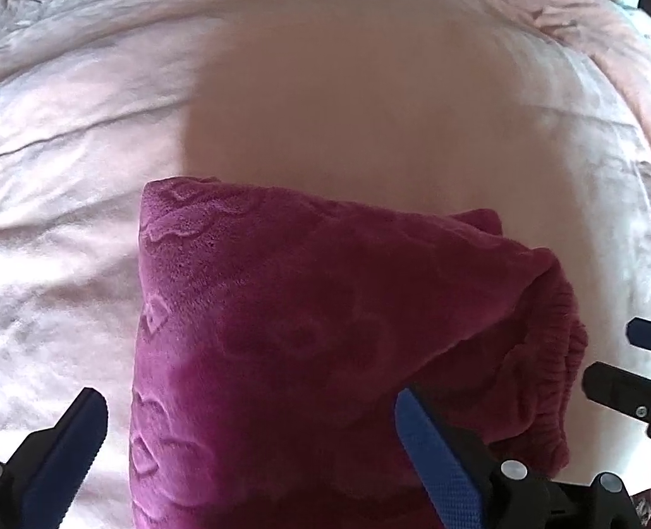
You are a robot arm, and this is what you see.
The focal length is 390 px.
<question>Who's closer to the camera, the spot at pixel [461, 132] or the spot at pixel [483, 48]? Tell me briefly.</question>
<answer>the spot at pixel [461, 132]</answer>
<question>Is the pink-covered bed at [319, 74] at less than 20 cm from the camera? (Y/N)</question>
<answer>N</answer>
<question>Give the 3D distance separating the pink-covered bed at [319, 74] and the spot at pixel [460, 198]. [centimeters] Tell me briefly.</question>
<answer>They're about 23.5 cm apart.</answer>
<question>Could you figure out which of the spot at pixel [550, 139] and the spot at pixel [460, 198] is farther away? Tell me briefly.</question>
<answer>Probably the spot at pixel [550, 139].</answer>
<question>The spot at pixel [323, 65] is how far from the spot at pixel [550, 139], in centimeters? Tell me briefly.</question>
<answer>roughly 33.0 cm</answer>
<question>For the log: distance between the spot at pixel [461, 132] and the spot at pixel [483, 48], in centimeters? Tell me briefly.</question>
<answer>Just about 24.6 cm.</answer>
